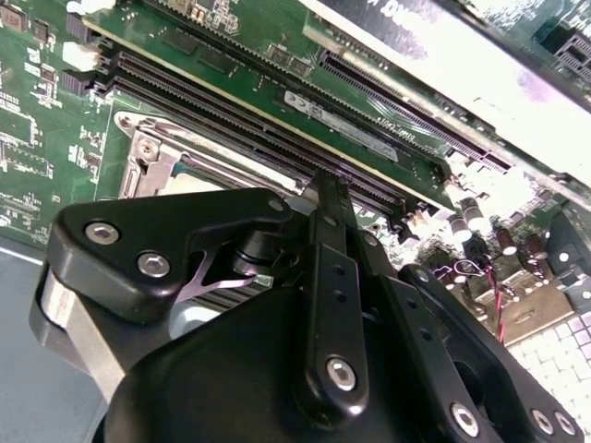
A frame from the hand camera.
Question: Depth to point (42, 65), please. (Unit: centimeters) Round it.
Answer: approx. 14cm

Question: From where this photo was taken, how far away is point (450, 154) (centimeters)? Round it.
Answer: approx. 15cm

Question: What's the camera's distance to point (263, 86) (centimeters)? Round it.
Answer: approx. 12cm

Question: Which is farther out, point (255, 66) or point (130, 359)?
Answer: point (255, 66)

